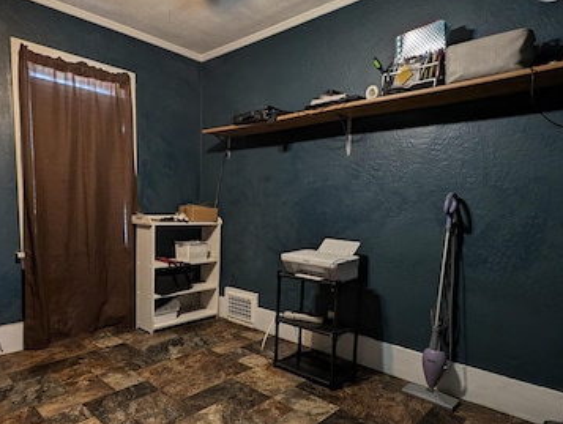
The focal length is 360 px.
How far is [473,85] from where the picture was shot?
2.02m

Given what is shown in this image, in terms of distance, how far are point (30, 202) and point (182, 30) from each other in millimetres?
1911

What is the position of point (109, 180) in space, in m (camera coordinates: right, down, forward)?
(-1.47, -0.25, 2.91)

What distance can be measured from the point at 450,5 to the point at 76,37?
2613 millimetres

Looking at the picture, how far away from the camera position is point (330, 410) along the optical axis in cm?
191

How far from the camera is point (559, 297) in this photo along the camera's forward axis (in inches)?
79.0

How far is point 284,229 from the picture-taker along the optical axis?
10.1 feet

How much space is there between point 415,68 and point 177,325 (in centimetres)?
263

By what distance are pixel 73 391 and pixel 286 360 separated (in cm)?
140

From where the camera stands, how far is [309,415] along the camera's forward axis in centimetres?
185

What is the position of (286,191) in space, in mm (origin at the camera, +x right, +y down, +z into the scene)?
(3, -143, 3075)

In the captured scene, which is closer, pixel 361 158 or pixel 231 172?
pixel 361 158

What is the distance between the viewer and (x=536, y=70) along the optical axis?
185cm

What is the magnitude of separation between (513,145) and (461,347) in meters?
1.17

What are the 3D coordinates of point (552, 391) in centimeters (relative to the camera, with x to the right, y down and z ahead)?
(137, 95, 196)

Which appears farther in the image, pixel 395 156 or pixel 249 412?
pixel 395 156

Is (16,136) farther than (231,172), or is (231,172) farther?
(231,172)

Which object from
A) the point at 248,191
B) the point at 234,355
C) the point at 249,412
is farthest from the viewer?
the point at 248,191

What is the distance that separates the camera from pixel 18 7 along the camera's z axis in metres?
2.49

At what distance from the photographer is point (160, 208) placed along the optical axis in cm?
336

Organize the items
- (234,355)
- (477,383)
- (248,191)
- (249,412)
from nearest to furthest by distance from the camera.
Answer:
(249,412) < (477,383) < (234,355) < (248,191)

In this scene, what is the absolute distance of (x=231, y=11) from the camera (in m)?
2.91

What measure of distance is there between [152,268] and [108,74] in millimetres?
1637
